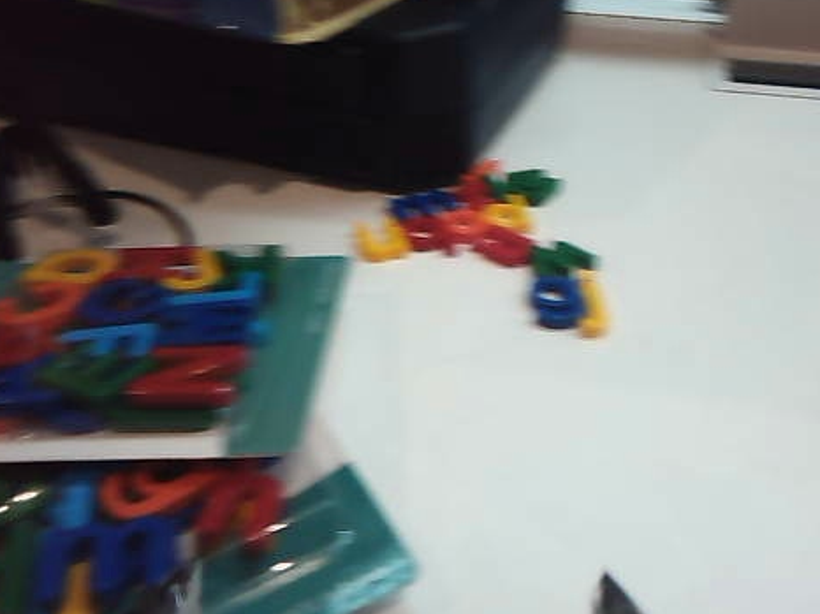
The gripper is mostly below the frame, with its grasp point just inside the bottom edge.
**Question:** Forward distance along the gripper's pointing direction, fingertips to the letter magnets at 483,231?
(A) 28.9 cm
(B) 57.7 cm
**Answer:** (A) 28.9 cm

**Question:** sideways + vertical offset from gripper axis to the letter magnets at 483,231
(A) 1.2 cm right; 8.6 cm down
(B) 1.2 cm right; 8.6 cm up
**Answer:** (A) 1.2 cm right; 8.6 cm down

